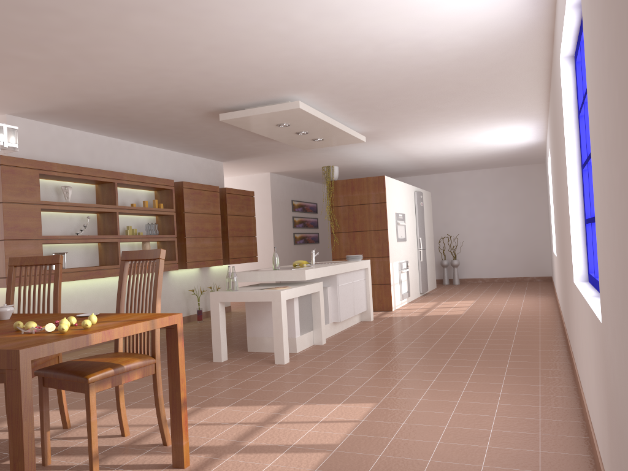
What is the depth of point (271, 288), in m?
5.09
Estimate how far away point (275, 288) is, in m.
5.10
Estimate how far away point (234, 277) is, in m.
5.05
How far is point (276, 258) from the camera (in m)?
5.56
